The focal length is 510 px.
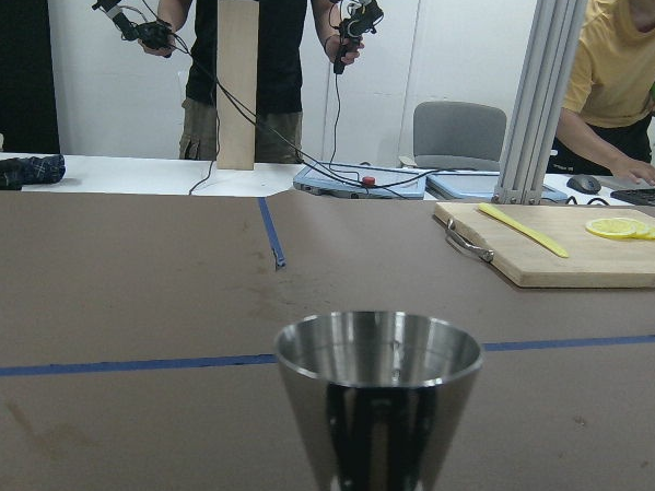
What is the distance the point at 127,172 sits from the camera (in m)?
1.191

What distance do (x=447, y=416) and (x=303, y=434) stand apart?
56 mm

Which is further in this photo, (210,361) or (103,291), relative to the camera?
(103,291)

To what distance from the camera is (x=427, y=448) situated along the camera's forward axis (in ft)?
0.597

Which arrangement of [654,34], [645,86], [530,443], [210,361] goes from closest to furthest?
[530,443] < [210,361] < [654,34] < [645,86]

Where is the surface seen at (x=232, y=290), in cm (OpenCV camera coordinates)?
(-8.5, 4.0, 45.2)

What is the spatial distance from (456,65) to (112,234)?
2492 mm

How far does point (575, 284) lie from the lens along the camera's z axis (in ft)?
1.677

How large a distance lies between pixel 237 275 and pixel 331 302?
0.321 ft

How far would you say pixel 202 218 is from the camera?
627mm

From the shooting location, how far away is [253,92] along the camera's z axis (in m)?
1.258

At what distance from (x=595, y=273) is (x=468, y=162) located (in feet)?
6.366

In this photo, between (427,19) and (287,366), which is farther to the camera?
(427,19)

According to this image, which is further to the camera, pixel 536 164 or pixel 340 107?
pixel 340 107

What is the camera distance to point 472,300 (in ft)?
1.547

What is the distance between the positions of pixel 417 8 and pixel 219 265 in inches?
94.86

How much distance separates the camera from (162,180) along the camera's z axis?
1.145m

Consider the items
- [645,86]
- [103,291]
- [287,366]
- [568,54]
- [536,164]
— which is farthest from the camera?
[645,86]

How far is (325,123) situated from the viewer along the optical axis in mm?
2638

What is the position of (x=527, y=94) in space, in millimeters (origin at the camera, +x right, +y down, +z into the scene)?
(285, -215, 725)

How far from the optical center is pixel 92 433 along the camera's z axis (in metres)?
0.279

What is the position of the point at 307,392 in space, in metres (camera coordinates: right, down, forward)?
(-0.007, 0.053, 0.183)

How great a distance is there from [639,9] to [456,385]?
1669 millimetres
